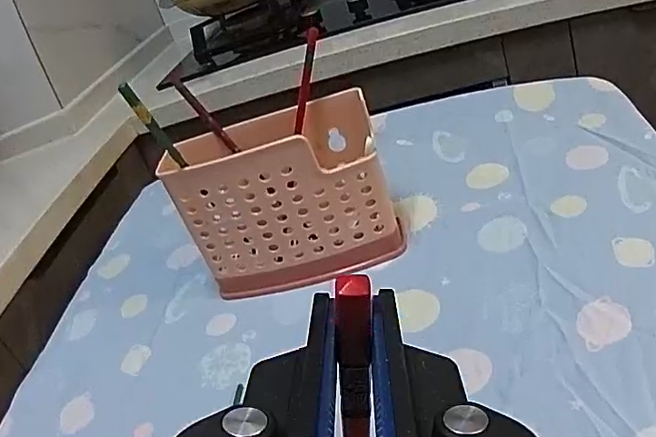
Looking at the picture, what's the actual width of the pink perforated utensil basket at column 288, row 212? Answer: 18.1 cm.
Work out how far the red chopstick at column 303, row 97 is from the camera's viewpoint. Answer: 48.0 cm.
I want to know how far the pink perforated utensil basket at column 288, row 212 is from the red chopstick at column 303, row 97. Answer: 9.9 cm.
